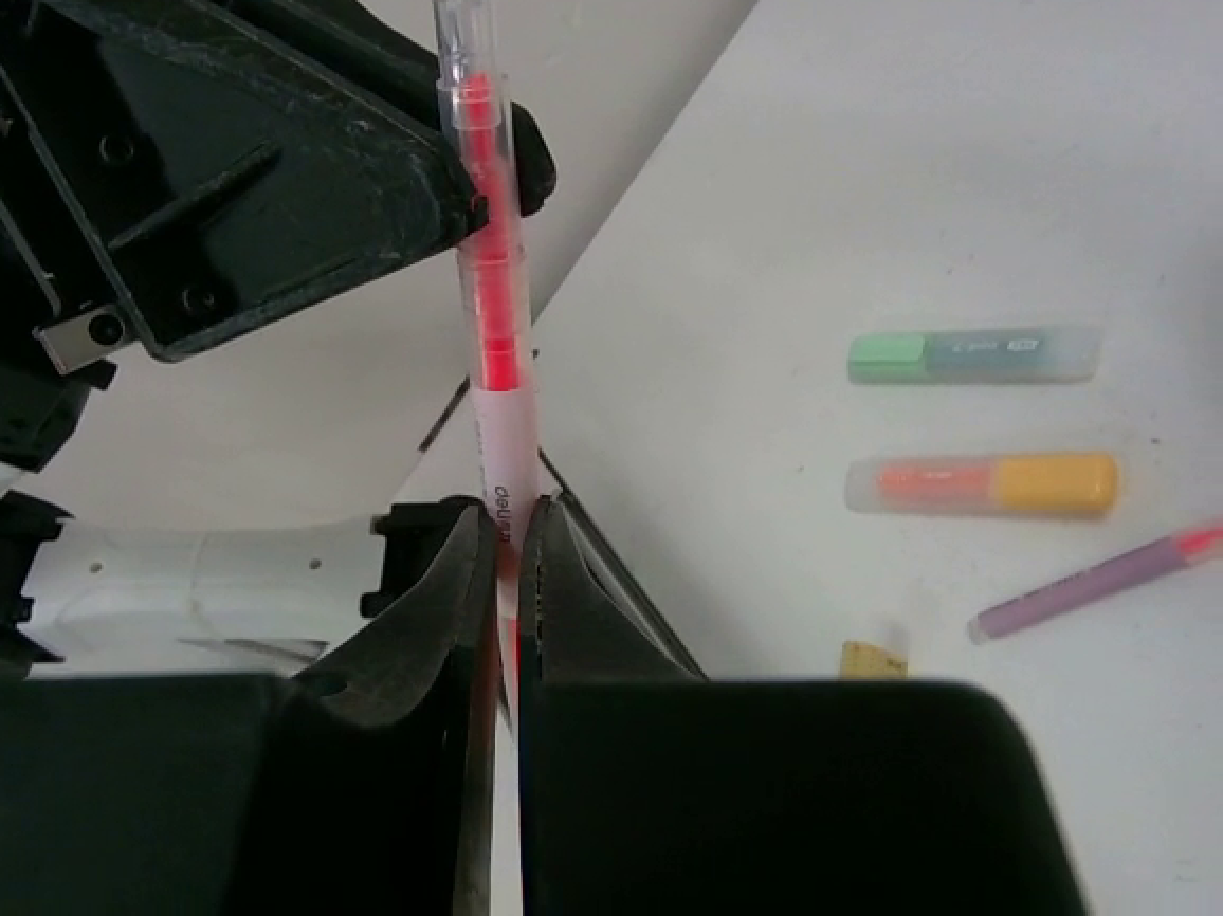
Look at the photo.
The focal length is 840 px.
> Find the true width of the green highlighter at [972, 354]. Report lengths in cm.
2.5 cm
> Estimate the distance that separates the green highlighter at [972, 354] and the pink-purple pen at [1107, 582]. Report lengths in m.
0.119 m
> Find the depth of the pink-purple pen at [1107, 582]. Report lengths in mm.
313 mm
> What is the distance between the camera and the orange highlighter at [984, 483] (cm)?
35.5 cm
